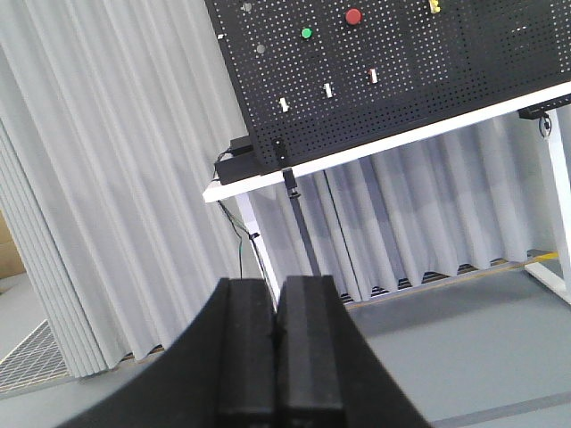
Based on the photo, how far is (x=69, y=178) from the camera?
6.654 feet

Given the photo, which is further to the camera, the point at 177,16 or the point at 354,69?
the point at 177,16

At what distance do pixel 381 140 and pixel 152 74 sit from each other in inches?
45.38

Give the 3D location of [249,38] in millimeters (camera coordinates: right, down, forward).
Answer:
(-70, -417, 1187)

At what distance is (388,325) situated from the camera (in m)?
1.877

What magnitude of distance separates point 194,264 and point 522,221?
1512mm

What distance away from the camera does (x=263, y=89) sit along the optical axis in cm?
121.7

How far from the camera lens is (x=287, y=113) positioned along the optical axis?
1.232 metres

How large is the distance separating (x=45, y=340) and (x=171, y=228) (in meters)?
1.434

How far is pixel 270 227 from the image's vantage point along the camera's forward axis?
6.804ft

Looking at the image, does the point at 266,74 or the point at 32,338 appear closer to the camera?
the point at 266,74

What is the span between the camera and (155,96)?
194.8 cm

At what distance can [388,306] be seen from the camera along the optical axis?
2022mm

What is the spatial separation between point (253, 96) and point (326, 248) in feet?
3.394

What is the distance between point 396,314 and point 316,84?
1.181m

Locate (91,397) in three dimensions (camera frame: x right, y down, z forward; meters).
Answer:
(-0.831, 0.916, 2.011)

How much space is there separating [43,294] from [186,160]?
3.087 ft

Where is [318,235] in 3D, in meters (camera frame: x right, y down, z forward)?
(0.196, 0.192, 2.042)

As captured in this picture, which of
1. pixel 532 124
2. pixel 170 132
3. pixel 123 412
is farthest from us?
pixel 170 132

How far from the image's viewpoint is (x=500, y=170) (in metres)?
1.928

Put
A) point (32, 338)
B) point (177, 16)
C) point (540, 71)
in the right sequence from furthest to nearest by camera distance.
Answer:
1. point (32, 338)
2. point (177, 16)
3. point (540, 71)

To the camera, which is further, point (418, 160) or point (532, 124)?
point (418, 160)

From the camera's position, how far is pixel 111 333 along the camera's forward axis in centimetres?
218.5
